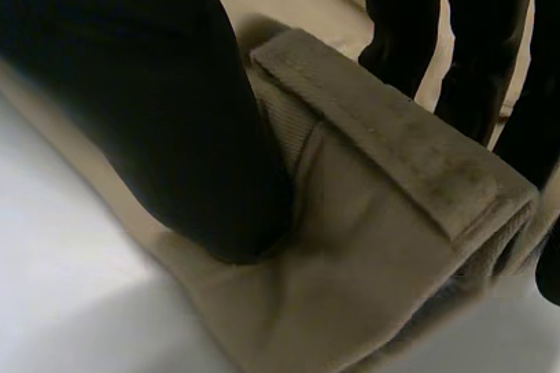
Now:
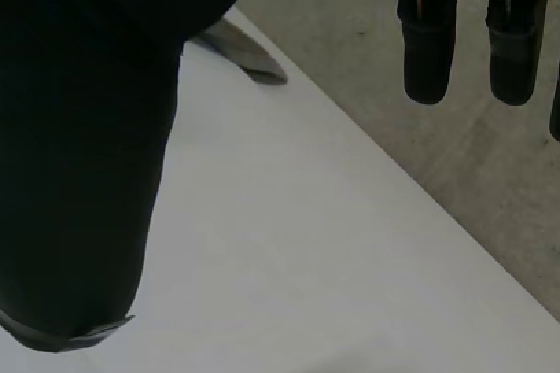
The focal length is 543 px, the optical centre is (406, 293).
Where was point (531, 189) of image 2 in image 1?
out of view
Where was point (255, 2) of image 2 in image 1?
out of view
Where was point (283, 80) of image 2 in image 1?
out of view
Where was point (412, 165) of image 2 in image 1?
out of view
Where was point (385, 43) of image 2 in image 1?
out of view
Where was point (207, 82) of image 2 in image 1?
out of view
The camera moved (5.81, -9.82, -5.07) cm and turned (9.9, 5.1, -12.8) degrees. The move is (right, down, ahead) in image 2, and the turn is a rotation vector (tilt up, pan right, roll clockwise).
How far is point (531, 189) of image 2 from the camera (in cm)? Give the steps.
Same point in image 1: out of view, so can't triangulate
Depth ≈ 68.3 cm
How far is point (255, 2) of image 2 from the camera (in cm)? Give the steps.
Same point in image 1: out of view, so can't triangulate
Depth ≈ 84.2 cm
